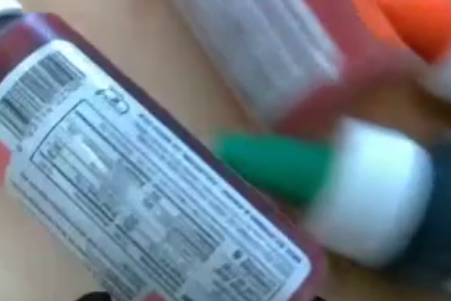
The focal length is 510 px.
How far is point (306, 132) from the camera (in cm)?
10.9
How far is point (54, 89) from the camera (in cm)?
9.1
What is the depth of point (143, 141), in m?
0.091
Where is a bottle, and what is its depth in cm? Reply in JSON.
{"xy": [200, 259], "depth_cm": 8.7}
